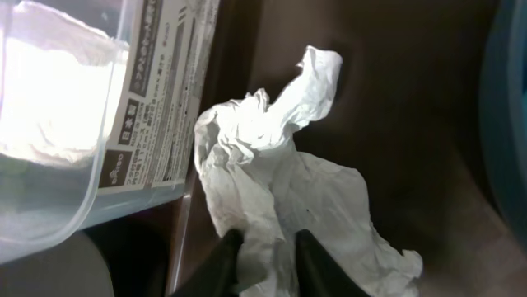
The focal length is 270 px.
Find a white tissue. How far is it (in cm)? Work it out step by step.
Pixel: (281, 192)
Opposite edges: (216, 229), (358, 172)
Size in the image = √((358 − 216)² + (229 − 172)²) = 153 px
True size ≈ 6.0 cm
Distance = focal length × true size / size in the image = 270 × 6.0 / 153 = 10.6 cm
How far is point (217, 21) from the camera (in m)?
0.118
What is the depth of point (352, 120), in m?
0.114
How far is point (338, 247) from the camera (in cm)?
9.7
